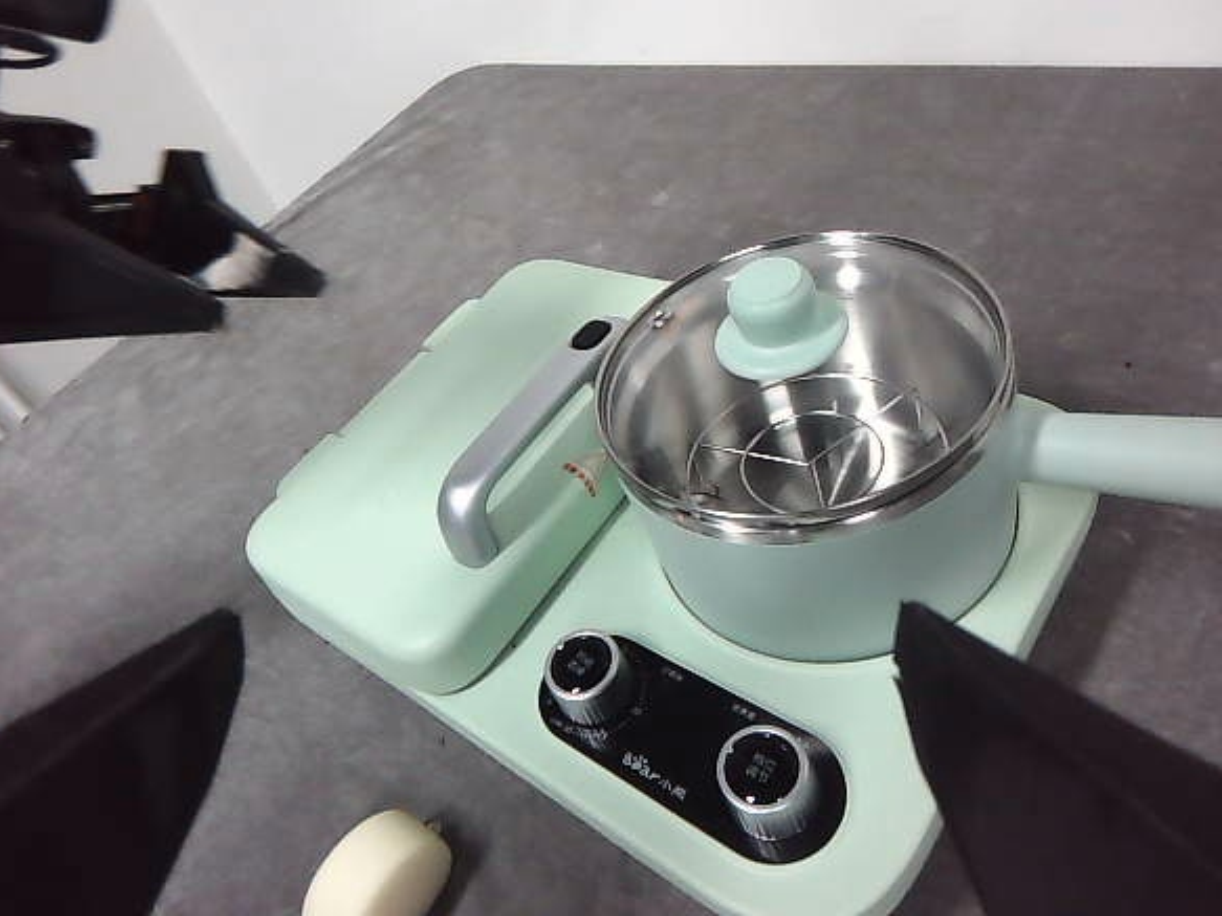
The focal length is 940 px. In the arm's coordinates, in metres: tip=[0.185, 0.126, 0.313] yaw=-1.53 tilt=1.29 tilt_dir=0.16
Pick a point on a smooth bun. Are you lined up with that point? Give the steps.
Smooth bun: at (380, 868)
Spot straight below the gripper: below the image
Offset right in the image: about -0.176 m
Offset up in the image: about 0.108 m
Image right, in the arm's axes = (cos(yaw), sin(yaw)) = (cos(-1.53), sin(-1.53)) = (0.041, -0.999)
Image up, in the arm's axes = (-sin(yaw), cos(yaw)) = (0.999, 0.041)
Move = offset right * image right + offset up * image up = -0.176 * (0.041, -0.999) + 0.108 * (0.999, 0.041) = (0.101, 0.180) m
New position = tip + move = (0.185, 0.126) + (0.101, 0.180) = (0.286, 0.306) m
Distance to move = sqrt(0.101^2 + 0.180^2) = 0.206 m
Lined up (within 0.02 m)? 0.206 >= 0.02, so no
